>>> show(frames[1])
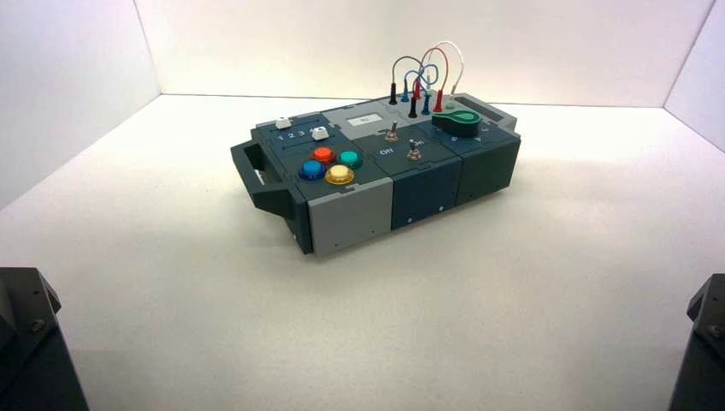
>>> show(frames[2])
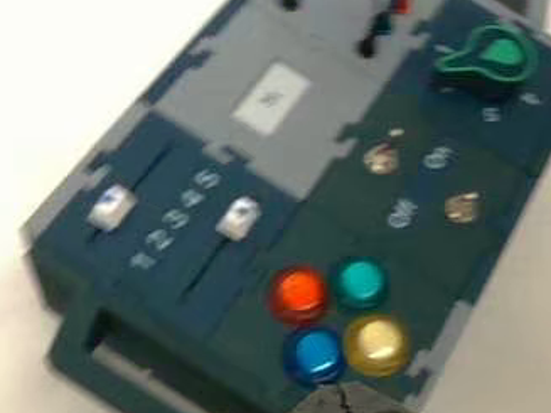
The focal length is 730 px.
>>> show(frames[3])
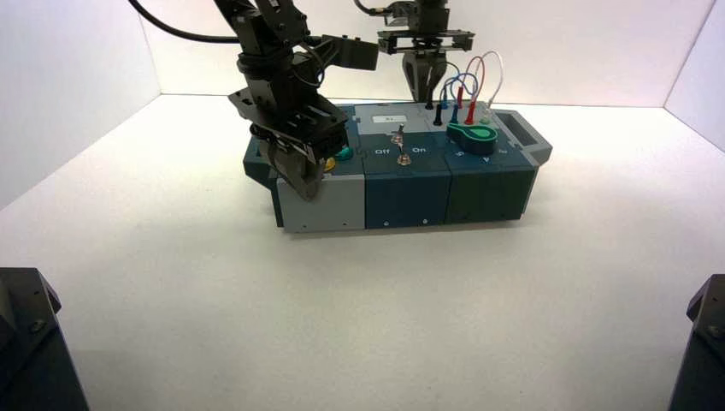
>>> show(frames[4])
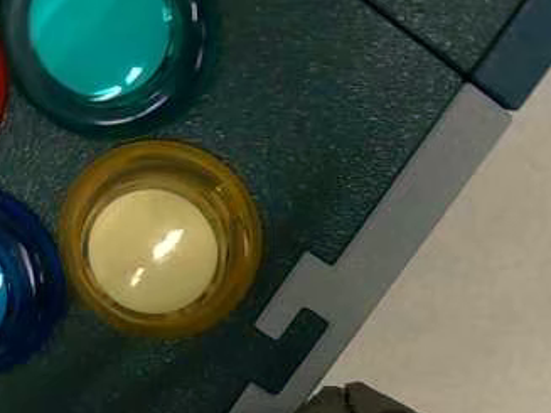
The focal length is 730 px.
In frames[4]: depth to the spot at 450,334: 22.1cm
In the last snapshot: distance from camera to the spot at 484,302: 21.9cm
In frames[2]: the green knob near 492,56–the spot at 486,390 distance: 20.9cm
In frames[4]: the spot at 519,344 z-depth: 22.2cm
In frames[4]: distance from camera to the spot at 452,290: 21.8cm
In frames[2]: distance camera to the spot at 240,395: 34.9cm
